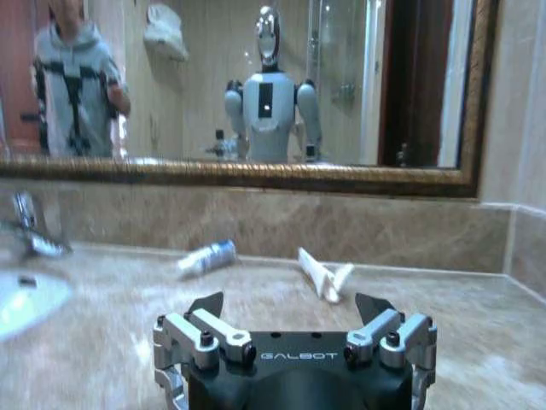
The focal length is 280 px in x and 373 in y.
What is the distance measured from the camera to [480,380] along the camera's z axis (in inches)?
13.77

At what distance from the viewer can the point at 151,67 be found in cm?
249.8

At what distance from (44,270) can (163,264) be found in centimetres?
24.7

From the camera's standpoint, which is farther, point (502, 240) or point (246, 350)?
point (502, 240)

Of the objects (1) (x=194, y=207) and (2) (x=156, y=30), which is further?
(2) (x=156, y=30)

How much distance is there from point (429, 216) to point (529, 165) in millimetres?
213

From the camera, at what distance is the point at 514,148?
24.19 inches

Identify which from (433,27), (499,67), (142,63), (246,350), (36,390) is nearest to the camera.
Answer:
(246,350)

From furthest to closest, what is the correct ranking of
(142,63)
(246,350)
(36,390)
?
1. (142,63)
2. (36,390)
3. (246,350)

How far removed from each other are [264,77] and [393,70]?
0.818m

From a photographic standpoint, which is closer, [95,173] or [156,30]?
[95,173]

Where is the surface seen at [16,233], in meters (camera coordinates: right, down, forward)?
(-0.597, 0.035, 0.641)

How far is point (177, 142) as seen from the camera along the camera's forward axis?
299.5cm

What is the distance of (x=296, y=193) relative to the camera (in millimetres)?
667

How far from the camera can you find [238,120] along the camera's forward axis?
1597 millimetres

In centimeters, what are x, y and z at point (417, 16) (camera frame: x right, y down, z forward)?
(76.6, -79.2, 148.3)

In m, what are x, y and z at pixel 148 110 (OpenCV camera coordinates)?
(-1.138, -0.688, 2.481)

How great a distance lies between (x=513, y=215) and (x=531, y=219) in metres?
0.043

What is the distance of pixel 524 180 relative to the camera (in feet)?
1.979

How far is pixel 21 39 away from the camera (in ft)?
6.604

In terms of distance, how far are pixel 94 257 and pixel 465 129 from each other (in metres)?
0.884

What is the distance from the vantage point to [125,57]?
7.098ft

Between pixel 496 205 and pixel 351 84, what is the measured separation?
115.0cm
